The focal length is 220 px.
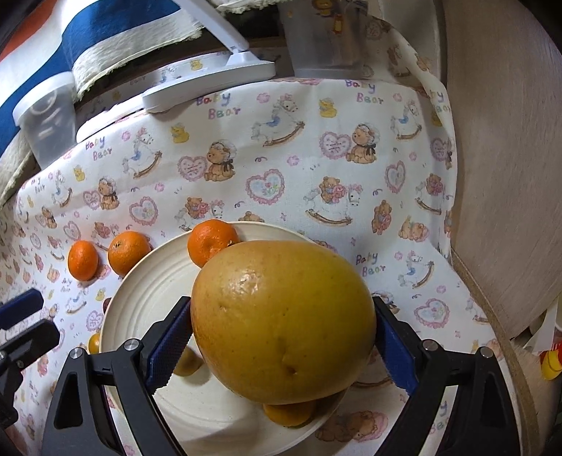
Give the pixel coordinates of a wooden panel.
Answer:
(506, 154)

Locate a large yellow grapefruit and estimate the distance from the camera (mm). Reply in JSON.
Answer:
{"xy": [285, 322], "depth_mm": 70}

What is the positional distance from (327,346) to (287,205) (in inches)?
5.99

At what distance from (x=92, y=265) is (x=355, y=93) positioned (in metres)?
0.336

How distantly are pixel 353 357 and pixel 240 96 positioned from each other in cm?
19.3

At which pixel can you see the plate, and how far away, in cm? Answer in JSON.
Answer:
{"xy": [143, 303], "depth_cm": 16.4}

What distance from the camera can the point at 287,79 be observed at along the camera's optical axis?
16.7 centimetres

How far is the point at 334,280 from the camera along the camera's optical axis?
0.262ft

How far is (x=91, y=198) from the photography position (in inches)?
7.13

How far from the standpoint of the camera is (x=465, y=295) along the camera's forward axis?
5.88 inches

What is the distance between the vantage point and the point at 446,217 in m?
0.182

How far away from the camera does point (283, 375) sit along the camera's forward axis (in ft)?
0.217

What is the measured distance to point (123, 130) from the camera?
15.6cm

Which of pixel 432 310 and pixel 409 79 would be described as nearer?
pixel 432 310

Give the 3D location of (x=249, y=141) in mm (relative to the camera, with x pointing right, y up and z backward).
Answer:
(-27, 75, -183)

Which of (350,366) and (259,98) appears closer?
(350,366)

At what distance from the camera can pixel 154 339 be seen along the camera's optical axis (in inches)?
2.74

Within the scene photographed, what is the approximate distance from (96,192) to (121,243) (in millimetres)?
69

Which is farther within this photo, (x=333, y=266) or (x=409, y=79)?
(x=409, y=79)

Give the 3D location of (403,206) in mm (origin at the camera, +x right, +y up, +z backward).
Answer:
(130, 23, -212)
